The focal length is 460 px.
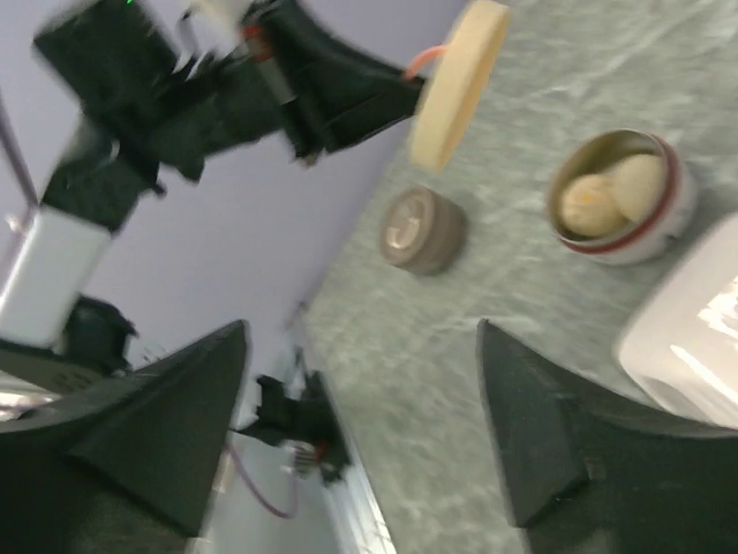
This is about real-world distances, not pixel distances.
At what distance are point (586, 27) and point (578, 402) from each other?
23.59 inches

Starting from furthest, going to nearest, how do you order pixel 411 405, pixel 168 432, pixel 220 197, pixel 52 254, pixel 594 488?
pixel 220 197 > pixel 411 405 > pixel 52 254 > pixel 168 432 > pixel 594 488

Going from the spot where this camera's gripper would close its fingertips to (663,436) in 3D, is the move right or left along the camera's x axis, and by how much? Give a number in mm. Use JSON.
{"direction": "right", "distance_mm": 40}

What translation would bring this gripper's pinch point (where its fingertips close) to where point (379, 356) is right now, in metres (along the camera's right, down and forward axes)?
(0.009, 0.103, 0.529)

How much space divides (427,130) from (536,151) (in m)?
0.308

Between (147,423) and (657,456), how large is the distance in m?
0.086

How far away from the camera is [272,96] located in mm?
290

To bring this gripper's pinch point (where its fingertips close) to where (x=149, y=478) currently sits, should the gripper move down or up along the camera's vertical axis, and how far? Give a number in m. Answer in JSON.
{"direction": "down", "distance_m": 0.022}

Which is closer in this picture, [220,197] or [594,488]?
[594,488]

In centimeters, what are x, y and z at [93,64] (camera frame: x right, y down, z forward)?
(-17.6, -13.0, 27.8)

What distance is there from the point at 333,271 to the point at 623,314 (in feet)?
1.865

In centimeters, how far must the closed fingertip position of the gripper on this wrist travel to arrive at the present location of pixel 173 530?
7.4

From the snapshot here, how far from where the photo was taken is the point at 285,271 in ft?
2.991

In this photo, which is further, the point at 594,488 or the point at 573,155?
the point at 573,155

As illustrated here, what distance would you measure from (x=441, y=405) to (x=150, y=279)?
58.6cm

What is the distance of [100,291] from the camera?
81.6 centimetres

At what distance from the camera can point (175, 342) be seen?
91.3 cm

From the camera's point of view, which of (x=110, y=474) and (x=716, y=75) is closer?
(x=110, y=474)

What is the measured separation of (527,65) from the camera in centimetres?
60.7

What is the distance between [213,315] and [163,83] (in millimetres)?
673

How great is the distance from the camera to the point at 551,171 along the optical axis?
0.518 meters

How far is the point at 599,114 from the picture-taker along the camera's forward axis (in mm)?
487

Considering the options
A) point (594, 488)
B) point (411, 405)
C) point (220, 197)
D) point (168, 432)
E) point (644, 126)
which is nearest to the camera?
point (594, 488)

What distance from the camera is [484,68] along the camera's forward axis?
28.2 centimetres

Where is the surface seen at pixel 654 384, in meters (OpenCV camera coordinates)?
(0.209, 0.083, 0.339)

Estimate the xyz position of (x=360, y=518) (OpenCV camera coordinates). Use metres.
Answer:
(-0.023, 0.325, 0.600)

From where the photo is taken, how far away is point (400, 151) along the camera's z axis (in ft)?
2.670
